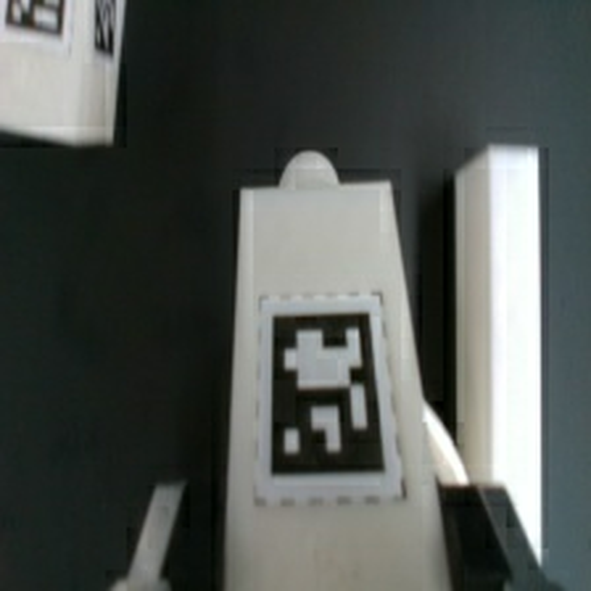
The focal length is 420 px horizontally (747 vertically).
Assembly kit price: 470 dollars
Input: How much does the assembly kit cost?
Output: The assembly kit costs 470 dollars.
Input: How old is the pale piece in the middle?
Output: Can't tell from the photo
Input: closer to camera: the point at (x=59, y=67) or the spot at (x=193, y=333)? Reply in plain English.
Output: The point at (x=59, y=67), I think.
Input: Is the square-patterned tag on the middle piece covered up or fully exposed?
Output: Fully exposed
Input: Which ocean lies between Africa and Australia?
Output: The Indian Ocean lies between Africa and Australia.
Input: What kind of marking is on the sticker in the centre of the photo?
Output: It has a blocky pattern of white squares on a black background, with a pale border around it.
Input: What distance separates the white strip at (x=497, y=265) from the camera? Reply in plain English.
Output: It's roughly 0.161m from the lens.
